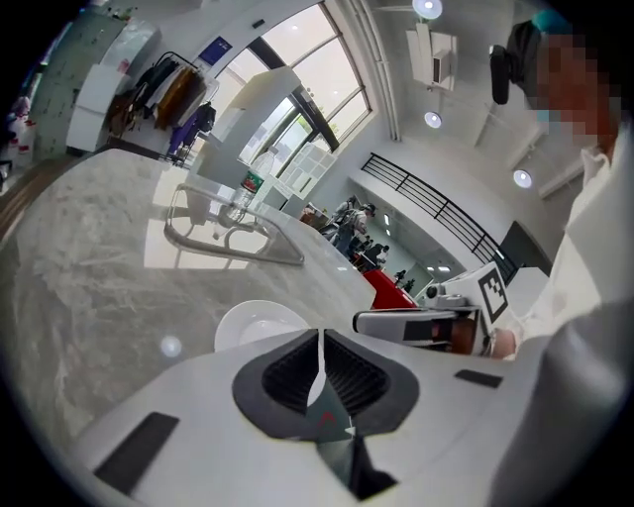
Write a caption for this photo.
A gripper reaches over a marble-look tabletop in a bright, high-ceilinged room.

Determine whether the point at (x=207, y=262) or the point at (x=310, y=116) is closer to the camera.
the point at (x=207, y=262)

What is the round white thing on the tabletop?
A plate

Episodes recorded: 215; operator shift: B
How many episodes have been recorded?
215 episodes have been recorded.

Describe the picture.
A fisheye view shows a gripper by a shiny grey tabletop with a plate and a bottle, a person in white at the right, and clothes on a rack in the background.

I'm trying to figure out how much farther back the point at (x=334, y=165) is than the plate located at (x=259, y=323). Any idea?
8.9 feet

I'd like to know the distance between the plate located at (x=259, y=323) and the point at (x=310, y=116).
13.9 feet

